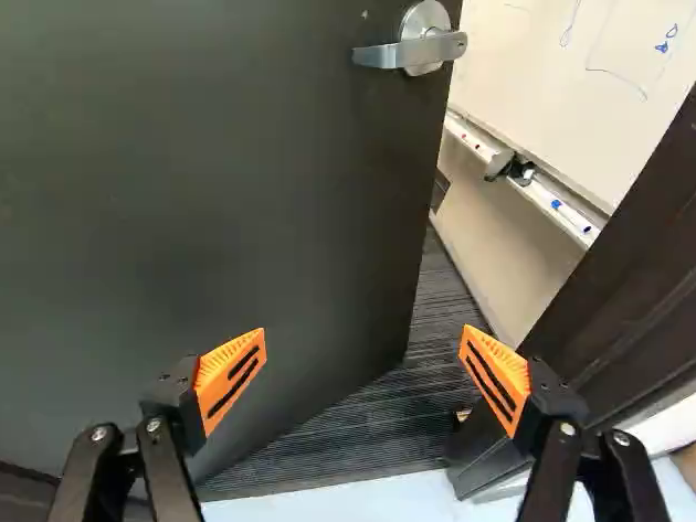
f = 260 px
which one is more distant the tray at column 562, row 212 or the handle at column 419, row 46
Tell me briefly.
The tray is more distant.
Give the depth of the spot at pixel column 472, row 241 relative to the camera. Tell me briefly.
I'd estimate 133.0 centimeters.
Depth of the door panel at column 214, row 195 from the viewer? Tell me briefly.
36.0 centimeters from the camera.
